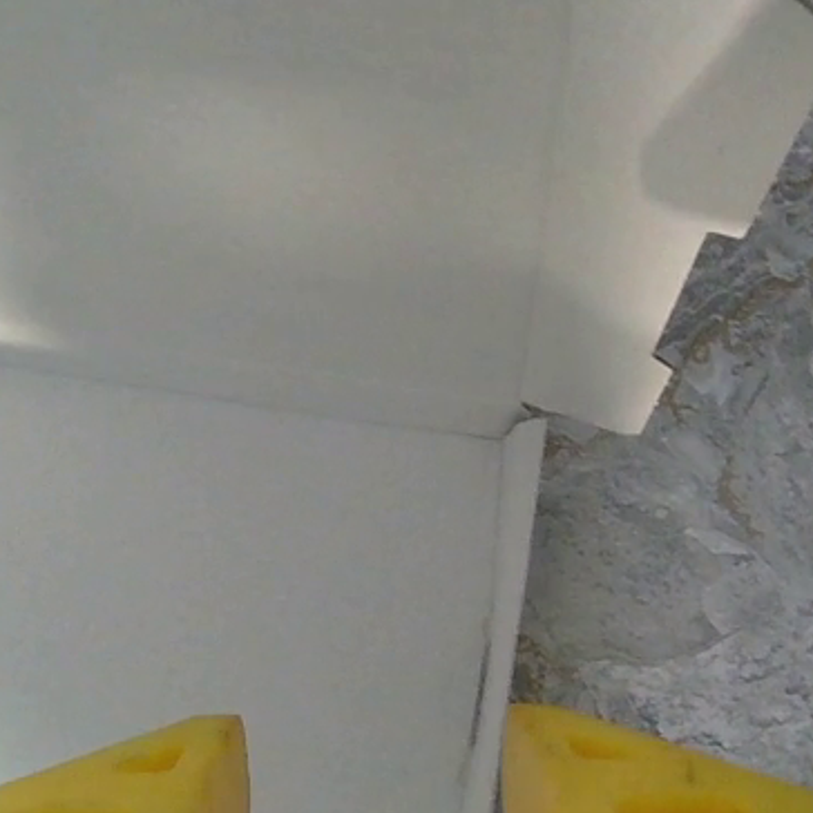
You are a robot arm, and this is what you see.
How much space is there between your fingertips and the box at x=123, y=508?
A) 3.4 in
B) 6.1 in
C) 10.9 in
D) 19.5 in
=> B
